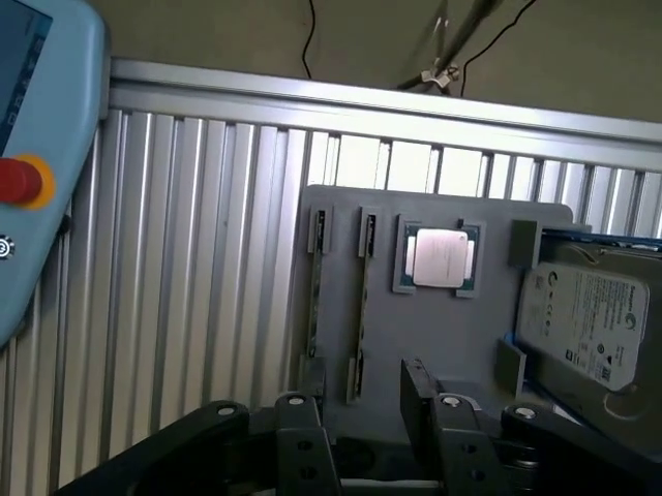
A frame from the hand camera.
The range from the camera to the spot at pixel 233,197 is 318mm.
The camera is separated from the spot at pixel 37,379 by 327mm.
Straight-line distance, the slatted table at pixel 208,259 to the hard drive at pixel 590,321: 263mm.
The z-distance from the camera to the hard drive at pixel 590,321 is 228mm.
From the viewpoint of this photo, the spot at pixel 233,360 is 328mm away.
The camera sees the ram at pixel 361,300 at a depth of 302mm.
The distance of the spot at pixel 37,379 from the grey holder at pixel 455,346 is about 337mm.
